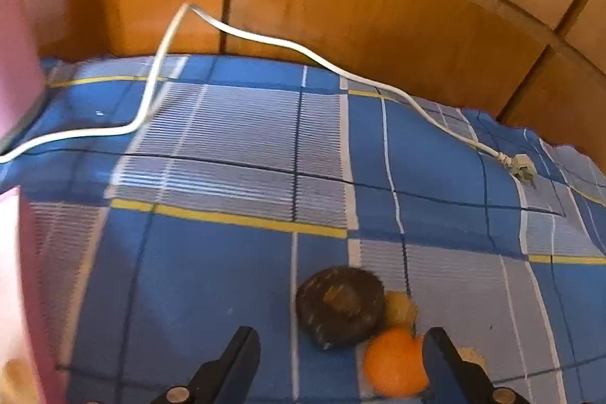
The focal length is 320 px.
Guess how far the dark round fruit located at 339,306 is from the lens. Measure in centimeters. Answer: Approximately 16.3 centimeters
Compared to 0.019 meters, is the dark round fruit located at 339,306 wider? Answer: Yes
